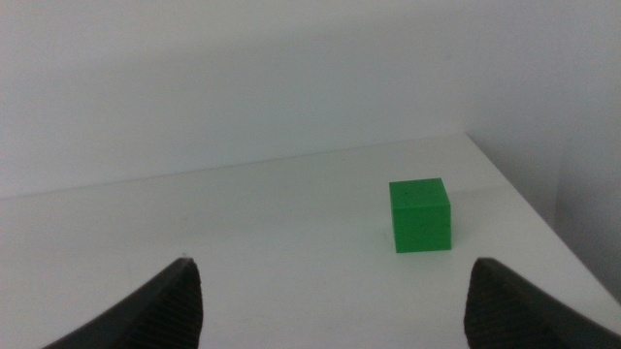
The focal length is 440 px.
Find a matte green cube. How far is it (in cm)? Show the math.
Position in the image: (419, 198)
Opposite edges: (418, 180), (424, 250)
Span in the image = sqrt((424 - 418)**2 + (250 - 180)**2) = 70 px
Real span ~ 6.5 cm
Distance from the camera = focal length * real span / span in the image = 440 * 6.5 / 70 = 40.9 cm
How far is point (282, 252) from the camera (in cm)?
43.8
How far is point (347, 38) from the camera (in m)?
0.581
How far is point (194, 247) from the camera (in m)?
0.466
